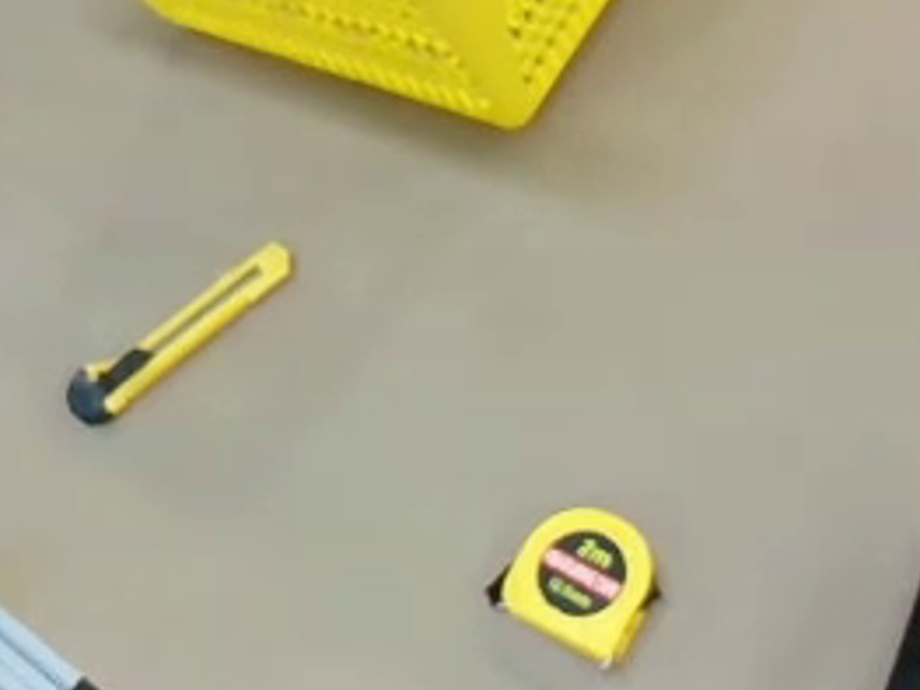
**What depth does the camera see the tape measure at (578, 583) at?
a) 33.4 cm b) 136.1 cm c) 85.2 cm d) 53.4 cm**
d)

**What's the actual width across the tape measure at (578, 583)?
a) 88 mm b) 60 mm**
b)

